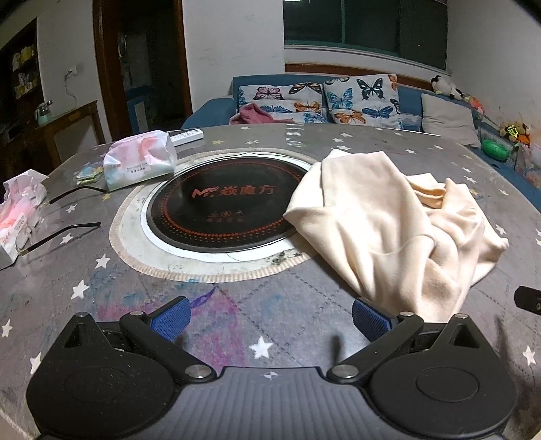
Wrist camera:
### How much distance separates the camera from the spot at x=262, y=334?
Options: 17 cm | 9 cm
17 cm

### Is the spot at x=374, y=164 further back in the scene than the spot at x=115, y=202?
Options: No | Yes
No

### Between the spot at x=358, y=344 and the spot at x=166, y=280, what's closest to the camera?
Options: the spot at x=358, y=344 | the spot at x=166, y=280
the spot at x=358, y=344

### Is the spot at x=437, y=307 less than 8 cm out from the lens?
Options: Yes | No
No

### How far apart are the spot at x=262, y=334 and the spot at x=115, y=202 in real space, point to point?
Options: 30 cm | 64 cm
30 cm

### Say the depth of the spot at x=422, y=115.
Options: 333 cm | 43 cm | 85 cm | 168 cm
168 cm

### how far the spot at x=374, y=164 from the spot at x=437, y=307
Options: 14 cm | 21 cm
21 cm

